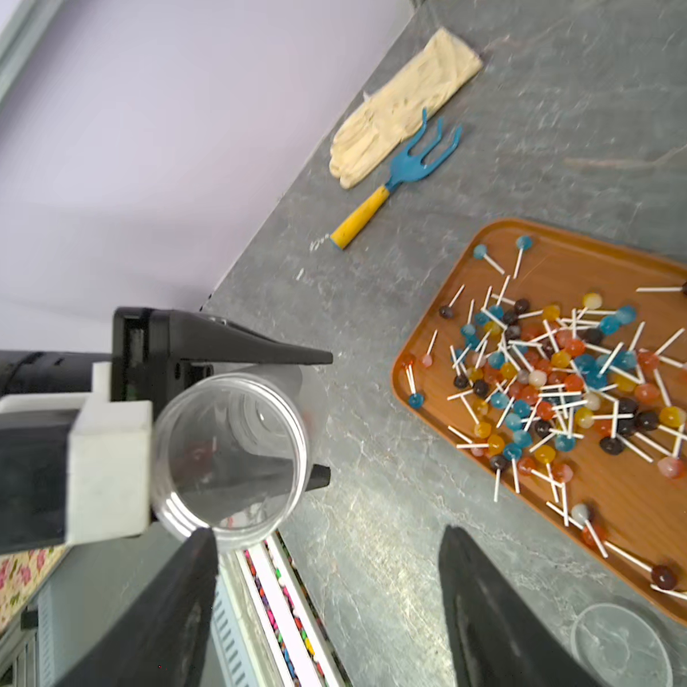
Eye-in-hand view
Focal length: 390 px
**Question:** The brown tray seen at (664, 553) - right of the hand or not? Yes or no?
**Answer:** yes

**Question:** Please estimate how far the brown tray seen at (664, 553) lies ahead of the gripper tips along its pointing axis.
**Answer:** Roughly 11.8 cm ahead of the tips.

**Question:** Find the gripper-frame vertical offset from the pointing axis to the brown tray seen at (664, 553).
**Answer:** Move 16.3 cm down.

